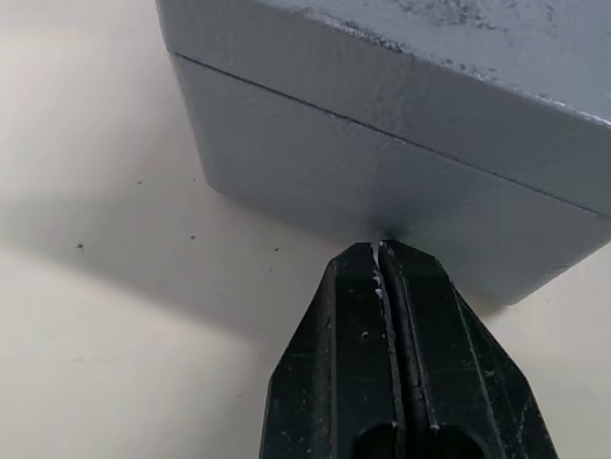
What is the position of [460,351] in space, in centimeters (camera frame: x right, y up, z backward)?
(1.9, -1.5, -6.5)

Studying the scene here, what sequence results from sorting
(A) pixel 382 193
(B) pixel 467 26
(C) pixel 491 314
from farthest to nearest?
(C) pixel 491 314, (A) pixel 382 193, (B) pixel 467 26

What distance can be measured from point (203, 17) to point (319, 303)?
0.04 m

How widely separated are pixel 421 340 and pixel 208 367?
0.175ft

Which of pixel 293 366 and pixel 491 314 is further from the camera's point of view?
pixel 491 314

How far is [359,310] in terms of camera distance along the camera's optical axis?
7.2 centimetres

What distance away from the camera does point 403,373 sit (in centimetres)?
6.6

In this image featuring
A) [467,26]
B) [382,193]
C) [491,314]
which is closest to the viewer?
[467,26]

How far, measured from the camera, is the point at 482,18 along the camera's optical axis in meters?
0.06

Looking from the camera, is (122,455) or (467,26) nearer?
(467,26)

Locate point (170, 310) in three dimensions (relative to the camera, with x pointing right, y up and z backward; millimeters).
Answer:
(-27, -16, -111)

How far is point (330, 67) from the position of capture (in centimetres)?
6.6

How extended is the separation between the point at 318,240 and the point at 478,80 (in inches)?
2.29

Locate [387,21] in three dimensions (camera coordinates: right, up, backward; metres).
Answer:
(0.009, 0.024, -0.062)

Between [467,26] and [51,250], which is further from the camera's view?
[51,250]

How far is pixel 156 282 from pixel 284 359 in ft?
0.17

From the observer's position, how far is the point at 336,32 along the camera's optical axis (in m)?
0.06

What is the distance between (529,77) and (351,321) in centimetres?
3.7

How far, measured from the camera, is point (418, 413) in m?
0.06

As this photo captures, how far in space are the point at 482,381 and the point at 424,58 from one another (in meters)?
0.04

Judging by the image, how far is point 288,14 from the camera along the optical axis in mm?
62

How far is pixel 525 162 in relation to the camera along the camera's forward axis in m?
0.07

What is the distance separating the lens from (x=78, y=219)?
0.12 metres
